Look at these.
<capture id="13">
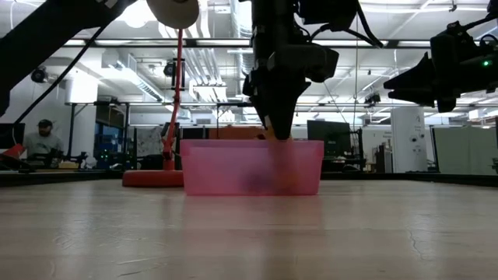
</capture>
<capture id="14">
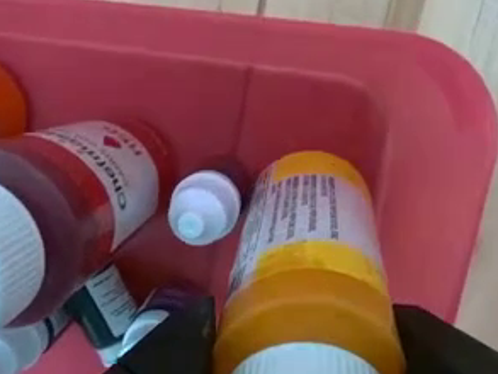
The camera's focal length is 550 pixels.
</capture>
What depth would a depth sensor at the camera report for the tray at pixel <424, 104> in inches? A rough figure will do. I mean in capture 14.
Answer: Roughly 6 inches
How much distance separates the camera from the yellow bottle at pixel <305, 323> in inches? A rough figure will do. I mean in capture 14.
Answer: Roughly 3 inches
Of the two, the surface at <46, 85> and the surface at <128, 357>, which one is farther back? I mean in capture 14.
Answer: The surface at <46, 85>
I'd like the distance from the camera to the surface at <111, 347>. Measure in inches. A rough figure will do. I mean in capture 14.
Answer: Roughly 6 inches
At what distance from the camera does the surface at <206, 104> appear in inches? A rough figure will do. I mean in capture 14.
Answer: Roughly 7 inches
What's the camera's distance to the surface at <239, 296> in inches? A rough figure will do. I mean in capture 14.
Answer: Roughly 4 inches
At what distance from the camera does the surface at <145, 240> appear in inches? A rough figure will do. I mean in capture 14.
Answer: Roughly 7 inches
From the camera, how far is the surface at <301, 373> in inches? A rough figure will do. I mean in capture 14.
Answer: Roughly 3 inches
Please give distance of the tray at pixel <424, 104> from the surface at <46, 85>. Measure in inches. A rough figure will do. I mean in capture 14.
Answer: Roughly 4 inches
